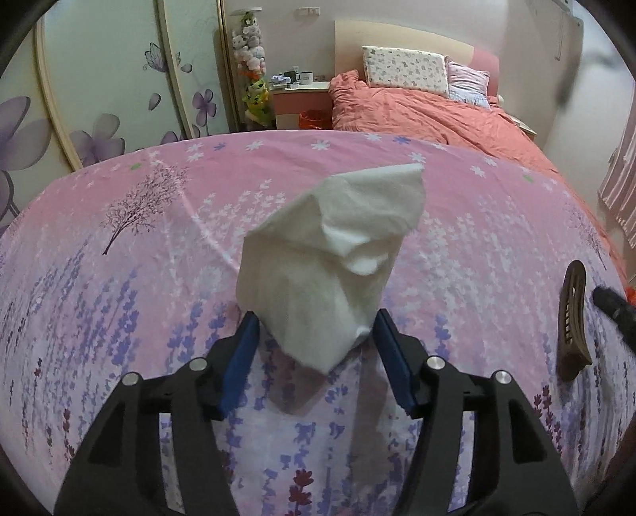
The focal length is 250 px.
**Question:** With point (240, 298) as zero, what's the depth of point (177, 167)? Report lengths in meters. Return JSON.
**Answer:** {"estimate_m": 0.122}

**Question:** With point (353, 221) as zero, what's the depth of point (159, 137)? Report lengths in meters. Return JSON.
**Answer:** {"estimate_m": 0.880}

**Question:** With point (488, 118) as zero, what's the depth of point (295, 51)? Report lengths in meters. Return JSON.
**Answer:** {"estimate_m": 0.208}

**Question:** Give the depth of point (468, 318) relative to the camera. Report lengths in meters. Return JSON.
**Answer:** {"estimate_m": 0.127}

